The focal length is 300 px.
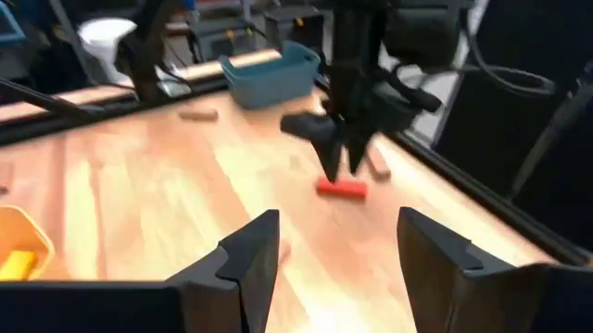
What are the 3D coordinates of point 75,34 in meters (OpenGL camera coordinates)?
(-1.756, 1.053, -2.337)

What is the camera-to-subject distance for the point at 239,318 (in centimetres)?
6.1

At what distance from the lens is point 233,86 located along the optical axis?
2.107ft

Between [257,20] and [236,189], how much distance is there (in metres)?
3.483

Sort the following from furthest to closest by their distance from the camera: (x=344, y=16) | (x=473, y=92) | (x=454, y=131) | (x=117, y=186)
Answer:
1. (x=454, y=131)
2. (x=473, y=92)
3. (x=117, y=186)
4. (x=344, y=16)

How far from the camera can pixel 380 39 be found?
1.022 feet

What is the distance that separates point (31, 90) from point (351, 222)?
618 mm

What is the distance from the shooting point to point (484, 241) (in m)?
0.390

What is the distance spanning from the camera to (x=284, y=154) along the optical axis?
0.538 metres

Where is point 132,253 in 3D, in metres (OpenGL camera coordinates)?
(-0.213, -0.111, -0.384)

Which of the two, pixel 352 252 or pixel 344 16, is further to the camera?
pixel 352 252

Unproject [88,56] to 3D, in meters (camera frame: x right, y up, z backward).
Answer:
(-1.717, 0.912, -2.427)

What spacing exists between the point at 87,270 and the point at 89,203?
0.412ft

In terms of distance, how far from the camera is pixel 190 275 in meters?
0.063

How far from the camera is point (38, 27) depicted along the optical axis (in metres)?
2.167

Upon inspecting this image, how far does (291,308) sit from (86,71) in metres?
2.893

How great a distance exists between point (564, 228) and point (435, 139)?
2.447ft

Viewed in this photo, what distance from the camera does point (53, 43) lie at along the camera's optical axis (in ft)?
7.877

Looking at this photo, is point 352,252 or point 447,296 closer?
point 447,296

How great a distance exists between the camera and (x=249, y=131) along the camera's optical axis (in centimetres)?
59.4

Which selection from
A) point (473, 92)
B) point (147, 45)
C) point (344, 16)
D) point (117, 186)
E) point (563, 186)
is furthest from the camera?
point (473, 92)

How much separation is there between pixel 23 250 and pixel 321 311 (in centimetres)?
37.5

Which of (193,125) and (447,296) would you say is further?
(193,125)
